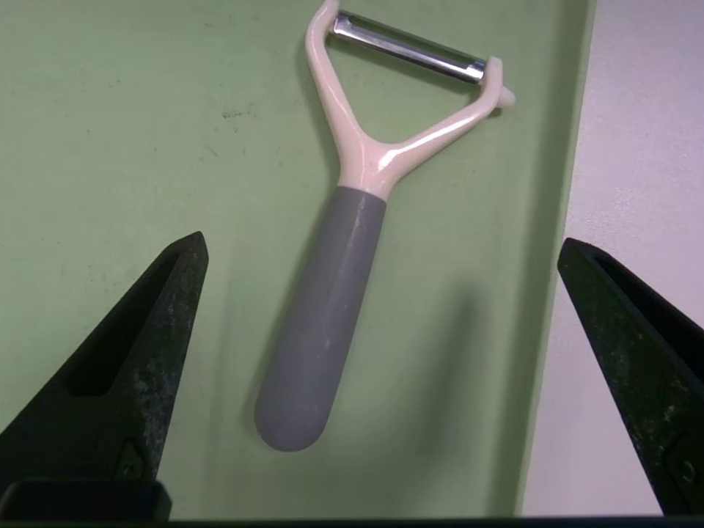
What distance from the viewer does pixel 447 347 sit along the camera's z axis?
0.167 meters

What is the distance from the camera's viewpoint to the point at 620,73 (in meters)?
0.166

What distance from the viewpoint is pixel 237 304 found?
16.4 cm

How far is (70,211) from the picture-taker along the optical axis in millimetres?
161

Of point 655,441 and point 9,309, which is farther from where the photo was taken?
point 9,309

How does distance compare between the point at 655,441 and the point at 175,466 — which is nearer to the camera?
the point at 655,441

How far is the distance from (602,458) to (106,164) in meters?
0.205

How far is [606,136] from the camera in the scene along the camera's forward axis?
0.547ft

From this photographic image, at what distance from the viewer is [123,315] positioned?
0.089 m

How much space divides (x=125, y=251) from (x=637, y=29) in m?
0.195

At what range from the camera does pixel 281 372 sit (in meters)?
0.146

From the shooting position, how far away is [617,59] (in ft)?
0.544

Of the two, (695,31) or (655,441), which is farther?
(695,31)

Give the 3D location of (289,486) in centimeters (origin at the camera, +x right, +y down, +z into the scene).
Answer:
(-2.2, 7.9, 16.6)

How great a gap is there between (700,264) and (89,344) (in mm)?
193

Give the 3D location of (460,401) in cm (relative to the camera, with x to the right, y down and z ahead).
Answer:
(3.9, 4.9, 16.7)

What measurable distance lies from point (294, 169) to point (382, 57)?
48 mm

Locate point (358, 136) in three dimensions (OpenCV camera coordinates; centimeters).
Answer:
(0.2, -4.1, 15.1)

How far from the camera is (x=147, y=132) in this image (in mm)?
161

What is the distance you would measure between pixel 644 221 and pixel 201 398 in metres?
0.169

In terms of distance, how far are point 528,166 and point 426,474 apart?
0.114 m
